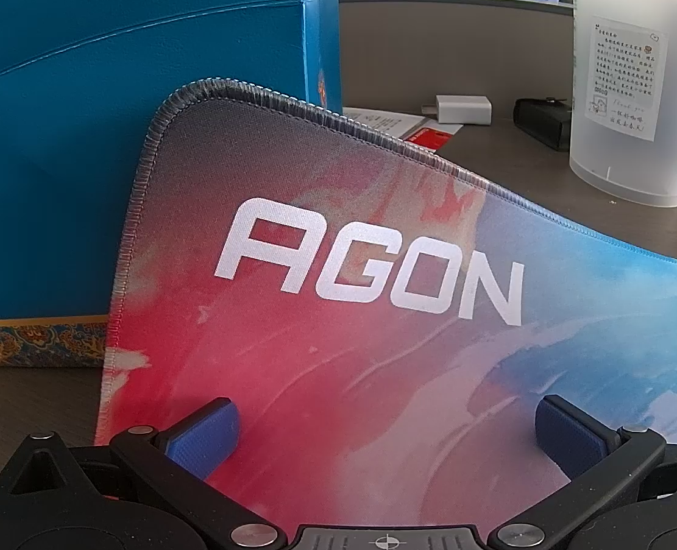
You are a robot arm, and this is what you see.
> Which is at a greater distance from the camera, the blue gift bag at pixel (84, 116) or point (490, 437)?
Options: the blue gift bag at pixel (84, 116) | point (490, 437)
point (490, 437)
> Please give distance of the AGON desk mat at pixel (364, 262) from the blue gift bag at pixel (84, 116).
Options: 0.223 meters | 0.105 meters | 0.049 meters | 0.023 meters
0.105 meters
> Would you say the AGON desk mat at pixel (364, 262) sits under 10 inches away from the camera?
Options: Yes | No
Yes
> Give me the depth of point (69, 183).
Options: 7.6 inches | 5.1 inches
5.1 inches
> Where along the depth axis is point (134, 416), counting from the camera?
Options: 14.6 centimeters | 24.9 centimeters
14.6 centimeters
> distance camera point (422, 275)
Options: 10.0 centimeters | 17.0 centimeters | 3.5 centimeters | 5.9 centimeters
17.0 centimeters
